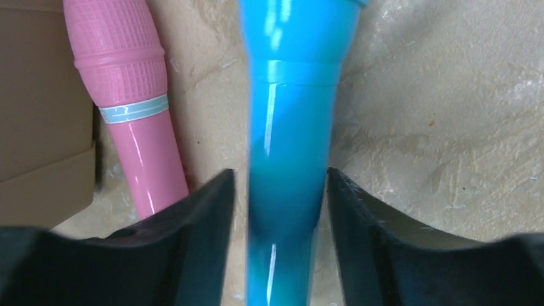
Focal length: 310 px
Looking down the gripper's axis, the fingertips are behind the pink microphone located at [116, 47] by 5.6 cm.
The lateral move that lines the hand up with the pink microphone is 8.1 cm to the left.
